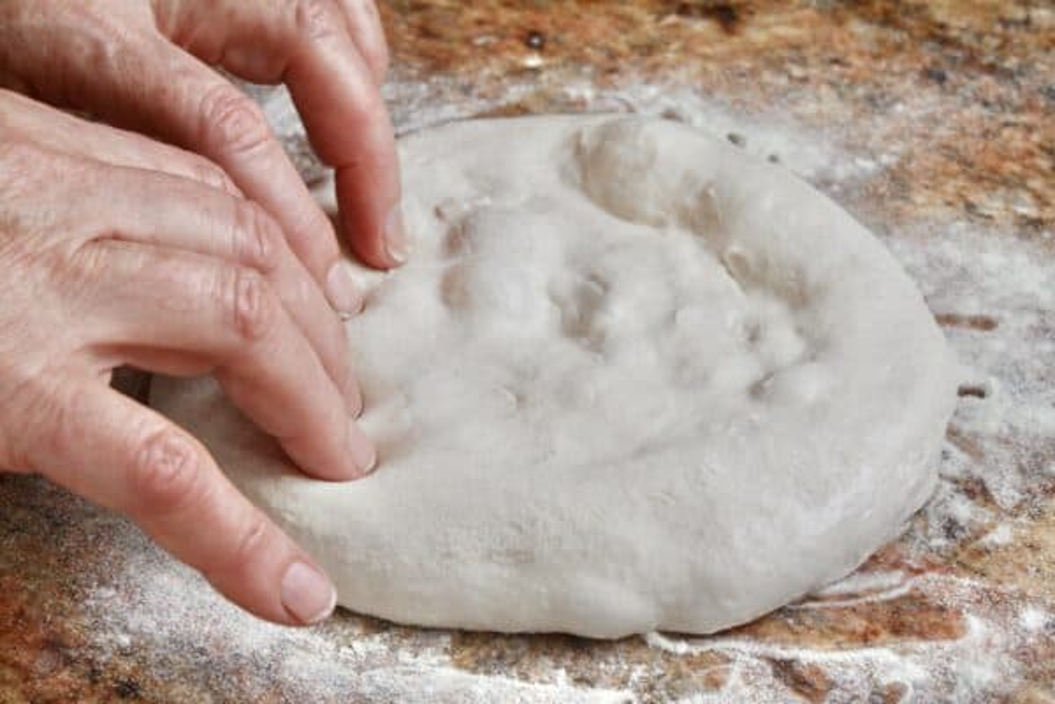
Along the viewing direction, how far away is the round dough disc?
22.1 in
